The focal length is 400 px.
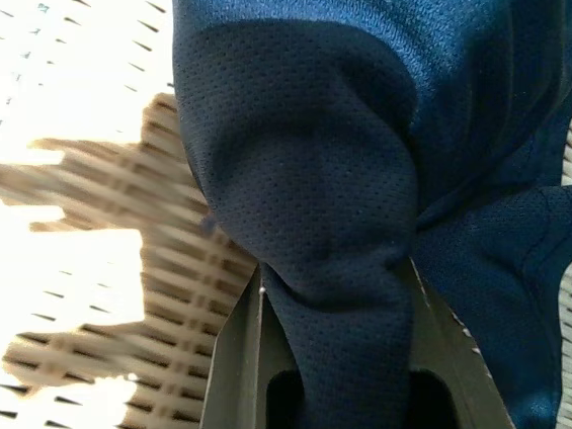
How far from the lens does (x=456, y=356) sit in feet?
0.234

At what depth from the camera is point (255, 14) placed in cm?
6.6

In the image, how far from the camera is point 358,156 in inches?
2.69

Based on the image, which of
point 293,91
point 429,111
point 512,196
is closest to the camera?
point 293,91

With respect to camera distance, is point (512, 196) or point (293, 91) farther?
point (512, 196)

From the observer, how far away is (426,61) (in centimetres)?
8.1

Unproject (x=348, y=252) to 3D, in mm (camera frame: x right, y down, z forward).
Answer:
(11, 6, 68)

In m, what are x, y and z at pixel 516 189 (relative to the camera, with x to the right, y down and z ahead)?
(0.083, -0.009, 0.142)

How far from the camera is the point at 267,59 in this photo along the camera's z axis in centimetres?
6.3

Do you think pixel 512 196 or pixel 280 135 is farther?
pixel 512 196

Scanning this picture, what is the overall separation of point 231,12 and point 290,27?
1.1 cm

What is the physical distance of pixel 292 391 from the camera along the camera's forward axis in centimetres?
6.9

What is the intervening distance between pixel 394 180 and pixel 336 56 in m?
0.024

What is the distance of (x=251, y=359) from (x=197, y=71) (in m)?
0.051

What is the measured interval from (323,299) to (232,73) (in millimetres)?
41

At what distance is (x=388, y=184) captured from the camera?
7.1cm

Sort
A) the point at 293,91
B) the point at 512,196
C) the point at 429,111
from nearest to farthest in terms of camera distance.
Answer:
the point at 293,91, the point at 429,111, the point at 512,196

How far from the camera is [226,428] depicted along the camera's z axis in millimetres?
62

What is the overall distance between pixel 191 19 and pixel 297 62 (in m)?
0.022

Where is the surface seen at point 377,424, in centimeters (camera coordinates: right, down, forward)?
(1.5, 3.5, 6.5)

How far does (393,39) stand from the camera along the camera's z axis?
77 millimetres

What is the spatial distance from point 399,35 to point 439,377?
6.4cm

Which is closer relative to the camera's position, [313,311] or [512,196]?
[313,311]
